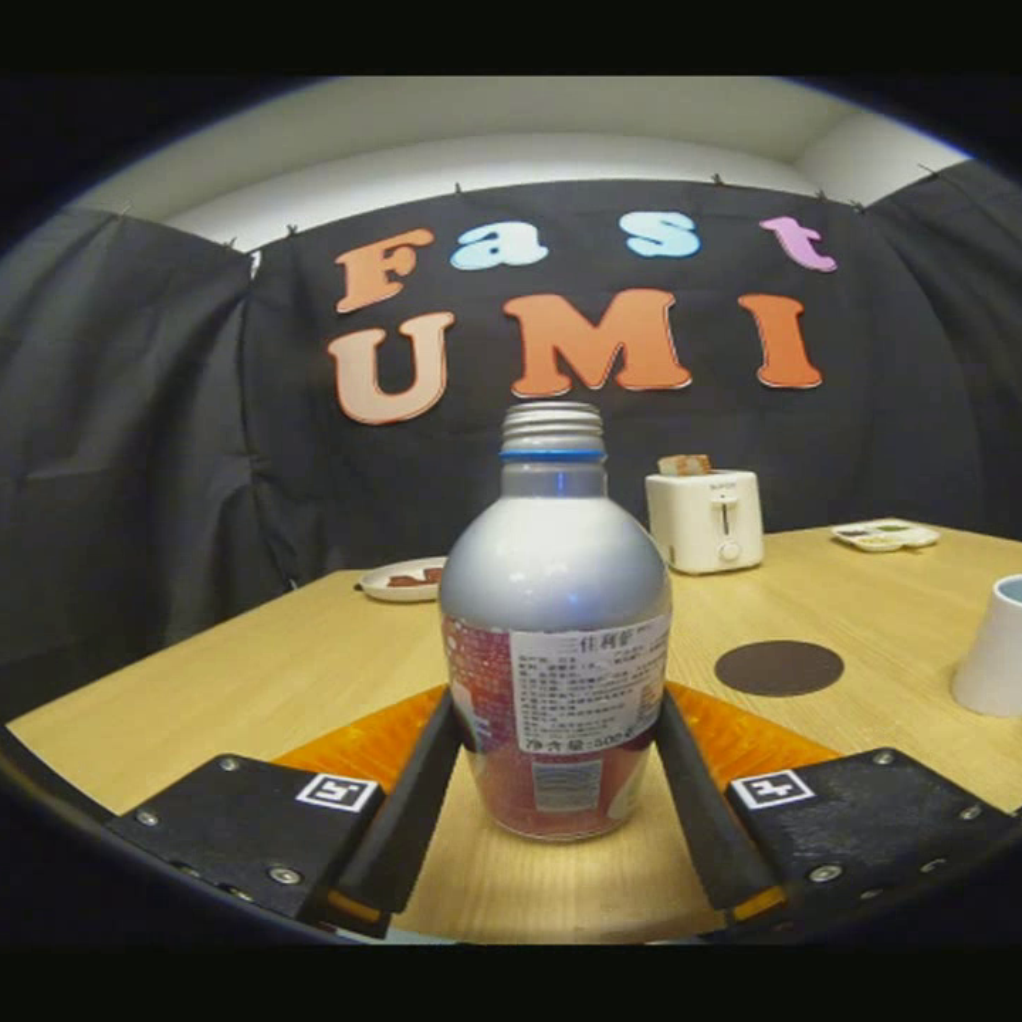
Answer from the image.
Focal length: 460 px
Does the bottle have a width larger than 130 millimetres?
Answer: no
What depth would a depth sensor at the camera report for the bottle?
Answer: 102 millimetres
